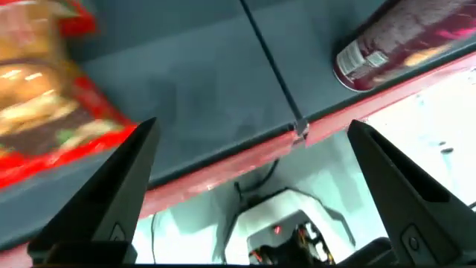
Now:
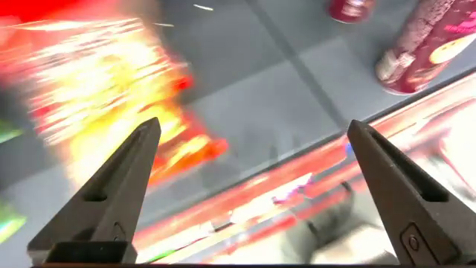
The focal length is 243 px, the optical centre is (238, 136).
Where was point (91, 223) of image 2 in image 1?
on the gripper
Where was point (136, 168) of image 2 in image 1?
on the gripper
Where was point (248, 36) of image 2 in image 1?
out of view
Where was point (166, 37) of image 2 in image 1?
out of view
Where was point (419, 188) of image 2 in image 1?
on the gripper
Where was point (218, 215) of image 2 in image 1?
hidden
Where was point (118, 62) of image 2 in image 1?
out of view
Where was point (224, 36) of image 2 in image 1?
out of view
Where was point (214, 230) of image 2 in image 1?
hidden
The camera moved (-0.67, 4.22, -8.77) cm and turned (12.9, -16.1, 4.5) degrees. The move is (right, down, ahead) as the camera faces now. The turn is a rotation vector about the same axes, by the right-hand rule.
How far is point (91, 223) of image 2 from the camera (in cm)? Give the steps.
Same point in image 1: it moves with the camera, so can't triangulate
Depth by eye ≈ 6.8 cm
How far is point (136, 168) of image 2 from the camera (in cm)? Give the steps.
Same point in image 1: it moves with the camera, so can't triangulate
Depth by eye ≈ 9.8 cm
